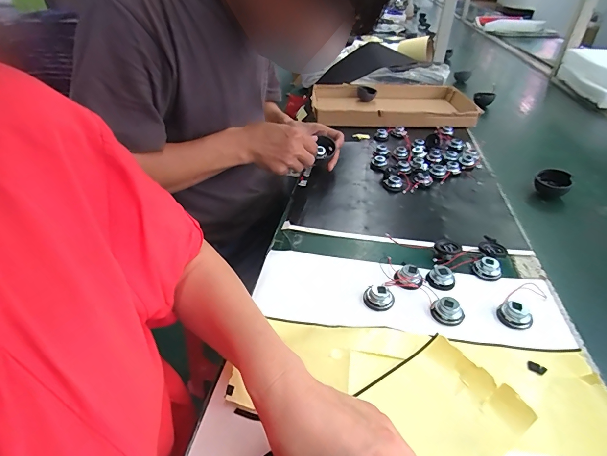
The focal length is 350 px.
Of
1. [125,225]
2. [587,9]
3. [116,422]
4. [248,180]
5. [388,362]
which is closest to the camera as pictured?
[116,422]

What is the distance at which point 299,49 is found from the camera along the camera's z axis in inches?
23.04

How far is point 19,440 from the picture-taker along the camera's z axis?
15.3 cm

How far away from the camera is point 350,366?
358 millimetres

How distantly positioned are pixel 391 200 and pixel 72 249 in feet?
1.749

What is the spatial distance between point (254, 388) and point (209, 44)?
51.8 centimetres

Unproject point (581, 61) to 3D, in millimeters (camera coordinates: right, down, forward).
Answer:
(947, -567, 1184)

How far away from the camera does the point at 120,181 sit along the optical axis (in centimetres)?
24.3

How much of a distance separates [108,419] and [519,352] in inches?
15.31

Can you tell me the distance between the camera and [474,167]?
733mm

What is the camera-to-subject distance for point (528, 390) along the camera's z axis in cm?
34.2

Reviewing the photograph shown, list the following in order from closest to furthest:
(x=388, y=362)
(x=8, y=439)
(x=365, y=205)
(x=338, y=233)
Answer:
(x=8, y=439)
(x=388, y=362)
(x=338, y=233)
(x=365, y=205)

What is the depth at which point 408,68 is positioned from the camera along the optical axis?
121.9 cm

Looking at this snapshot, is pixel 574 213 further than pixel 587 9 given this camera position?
No

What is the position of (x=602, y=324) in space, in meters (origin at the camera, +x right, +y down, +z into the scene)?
(0.364, 0.117, 0.423)

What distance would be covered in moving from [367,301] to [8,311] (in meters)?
0.347

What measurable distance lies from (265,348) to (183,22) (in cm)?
49.2

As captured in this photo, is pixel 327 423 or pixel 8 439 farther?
pixel 327 423

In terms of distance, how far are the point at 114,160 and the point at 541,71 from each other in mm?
1871

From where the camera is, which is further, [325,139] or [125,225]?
[325,139]

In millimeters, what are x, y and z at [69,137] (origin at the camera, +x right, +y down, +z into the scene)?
(-140, -54, 207)

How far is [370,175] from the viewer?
71.0 cm

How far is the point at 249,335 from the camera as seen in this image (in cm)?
28.5
